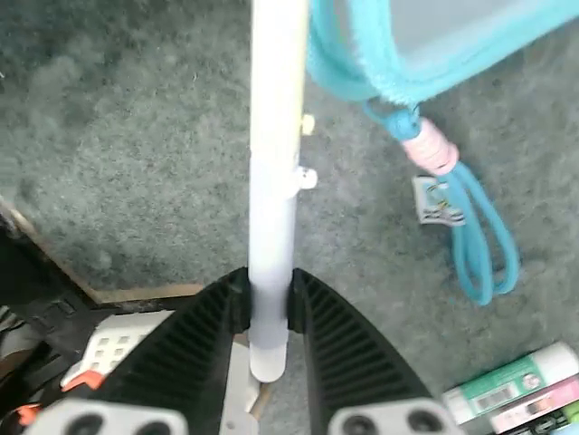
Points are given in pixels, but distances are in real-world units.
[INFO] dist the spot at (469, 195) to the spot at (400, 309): 7.8 cm
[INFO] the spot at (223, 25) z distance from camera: 19.0 cm
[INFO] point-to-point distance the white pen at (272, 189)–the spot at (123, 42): 13.3 cm
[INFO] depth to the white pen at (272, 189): 10.9 cm
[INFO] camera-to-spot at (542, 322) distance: 25.3 cm
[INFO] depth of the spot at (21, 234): 21.8 cm
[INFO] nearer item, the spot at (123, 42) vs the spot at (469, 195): the spot at (123, 42)
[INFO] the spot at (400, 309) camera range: 24.5 cm
